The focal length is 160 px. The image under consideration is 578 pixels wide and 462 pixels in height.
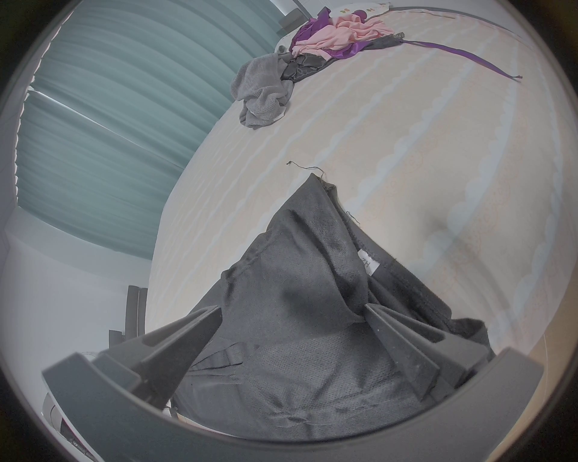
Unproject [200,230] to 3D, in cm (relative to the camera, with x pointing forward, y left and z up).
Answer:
(34.0, 20.7, 0.1)

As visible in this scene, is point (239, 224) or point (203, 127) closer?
point (239, 224)

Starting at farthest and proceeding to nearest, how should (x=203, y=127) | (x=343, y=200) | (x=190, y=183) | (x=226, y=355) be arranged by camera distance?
1. (x=203, y=127)
2. (x=190, y=183)
3. (x=226, y=355)
4. (x=343, y=200)

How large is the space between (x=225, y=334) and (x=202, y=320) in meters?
0.139

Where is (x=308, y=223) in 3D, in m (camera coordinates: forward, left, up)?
(0.150, -0.019, 0.008)

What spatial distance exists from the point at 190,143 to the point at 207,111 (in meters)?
0.333

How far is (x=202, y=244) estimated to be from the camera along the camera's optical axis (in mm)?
311

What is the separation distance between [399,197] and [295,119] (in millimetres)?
237

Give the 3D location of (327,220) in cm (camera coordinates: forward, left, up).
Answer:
(13.8, -3.6, 1.0)

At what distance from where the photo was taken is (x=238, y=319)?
0.160m

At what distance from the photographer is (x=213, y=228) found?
11.78 inches

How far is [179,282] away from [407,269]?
457 millimetres

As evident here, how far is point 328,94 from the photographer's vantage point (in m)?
0.217

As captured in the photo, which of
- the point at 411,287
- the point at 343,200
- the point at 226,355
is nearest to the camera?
the point at 411,287

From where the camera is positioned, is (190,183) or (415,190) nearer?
(415,190)

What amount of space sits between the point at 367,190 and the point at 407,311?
105 millimetres

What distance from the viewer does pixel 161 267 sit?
0.534m

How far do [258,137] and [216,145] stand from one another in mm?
352

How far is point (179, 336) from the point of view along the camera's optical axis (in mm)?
51

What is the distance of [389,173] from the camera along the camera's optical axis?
123 millimetres

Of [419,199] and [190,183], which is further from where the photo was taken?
[190,183]

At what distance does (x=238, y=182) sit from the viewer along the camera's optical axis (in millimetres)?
291

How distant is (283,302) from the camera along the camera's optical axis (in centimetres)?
12.9
